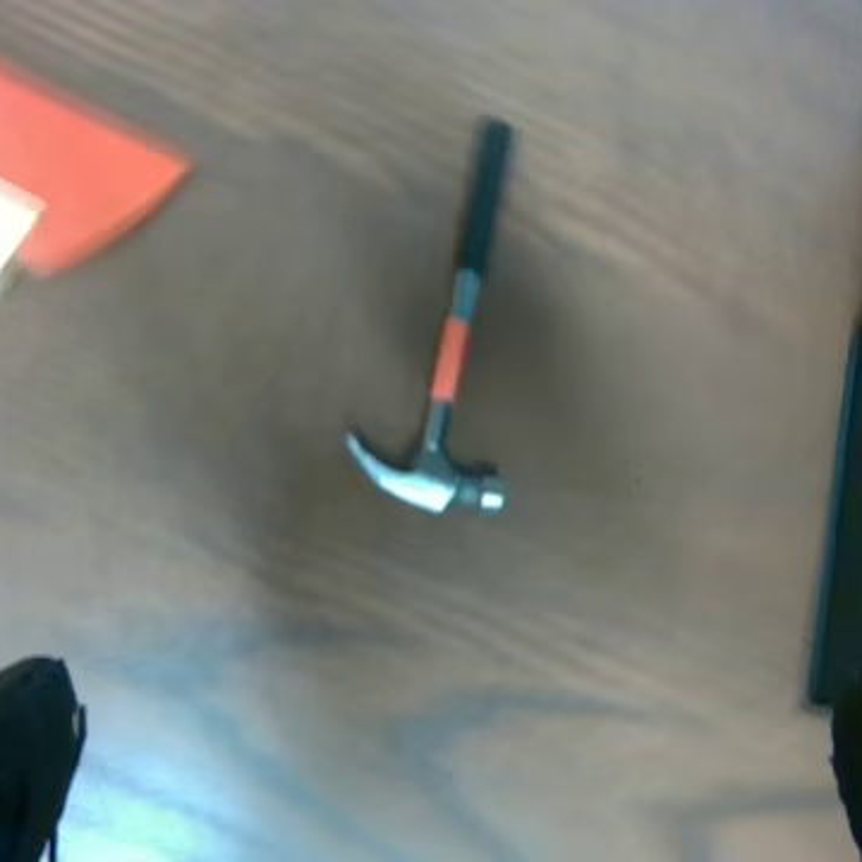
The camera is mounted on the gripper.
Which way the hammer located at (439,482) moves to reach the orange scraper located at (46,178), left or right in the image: left.
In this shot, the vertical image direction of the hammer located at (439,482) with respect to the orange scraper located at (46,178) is down.
